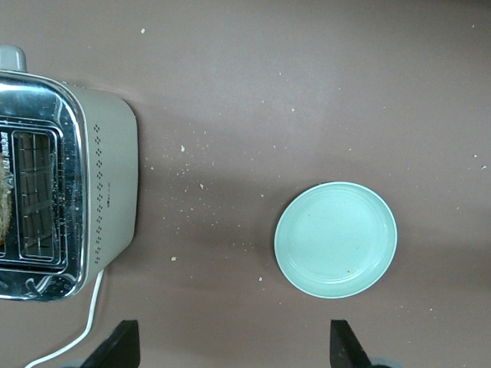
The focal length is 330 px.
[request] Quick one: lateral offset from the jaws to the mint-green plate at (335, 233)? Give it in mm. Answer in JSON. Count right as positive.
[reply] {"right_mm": 141}
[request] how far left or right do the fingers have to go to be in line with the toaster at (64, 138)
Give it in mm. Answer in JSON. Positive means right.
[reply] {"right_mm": -182}
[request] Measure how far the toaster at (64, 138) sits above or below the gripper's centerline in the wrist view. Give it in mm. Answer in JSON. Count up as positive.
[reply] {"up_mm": 114}
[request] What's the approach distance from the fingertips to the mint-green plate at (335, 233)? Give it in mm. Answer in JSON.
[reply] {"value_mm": 371}
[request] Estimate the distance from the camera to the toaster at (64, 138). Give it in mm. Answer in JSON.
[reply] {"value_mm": 323}
